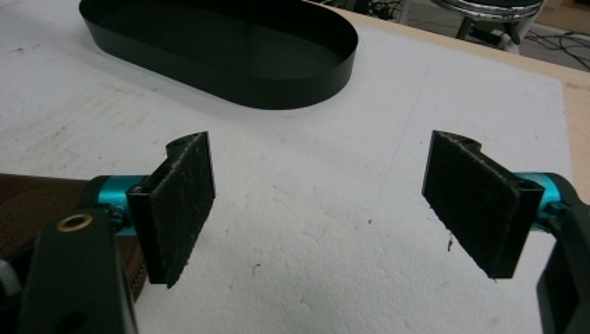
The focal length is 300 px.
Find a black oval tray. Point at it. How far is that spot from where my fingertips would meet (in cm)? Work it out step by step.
Where the fingertips would meet: pixel (318, 184), depth ~ 11.2 cm
Black oval tray: pixel (259, 52), depth ~ 31.4 cm
Ahead = object depth - fingertip depth = 31.4 - 11.2 = 20.2 cm
Right of the fingertips ~ -4.5 cm
Down from the fingertips ~ -12.5 cm
Total distance = sqrt(ahead**2 + right**2 + down**2) = sqrt(20.2**2 + (-4.5)**2 + (-12.5)**2) = 24.2 cm
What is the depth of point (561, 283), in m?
0.067
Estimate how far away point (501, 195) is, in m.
0.076
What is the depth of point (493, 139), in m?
0.242
